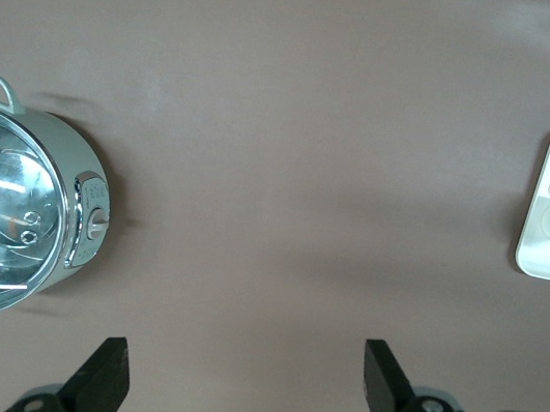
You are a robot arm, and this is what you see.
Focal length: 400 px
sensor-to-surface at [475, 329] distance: 613 millimetres
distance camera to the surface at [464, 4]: 552 millimetres
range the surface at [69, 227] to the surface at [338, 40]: 421 millimetres
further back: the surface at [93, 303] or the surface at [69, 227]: the surface at [93, 303]
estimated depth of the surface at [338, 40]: 555 millimetres
